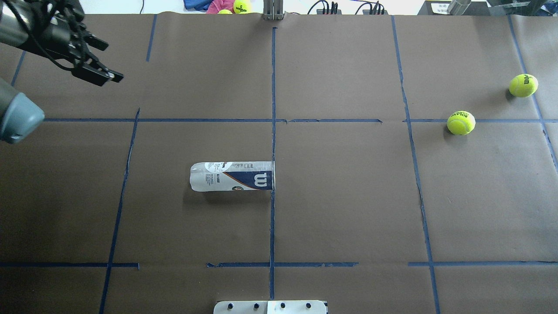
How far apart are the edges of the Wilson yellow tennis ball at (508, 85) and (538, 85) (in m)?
0.069
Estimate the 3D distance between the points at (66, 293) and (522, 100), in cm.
135.9
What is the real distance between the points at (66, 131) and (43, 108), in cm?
10.9
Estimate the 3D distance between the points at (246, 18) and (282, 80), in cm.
27.5
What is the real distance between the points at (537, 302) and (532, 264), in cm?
8.8
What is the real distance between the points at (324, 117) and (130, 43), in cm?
66.7
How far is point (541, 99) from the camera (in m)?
0.930
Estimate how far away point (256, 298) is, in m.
0.723
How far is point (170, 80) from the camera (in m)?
0.940
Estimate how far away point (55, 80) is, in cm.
93.5
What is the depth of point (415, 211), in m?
0.802
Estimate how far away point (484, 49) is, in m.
0.988
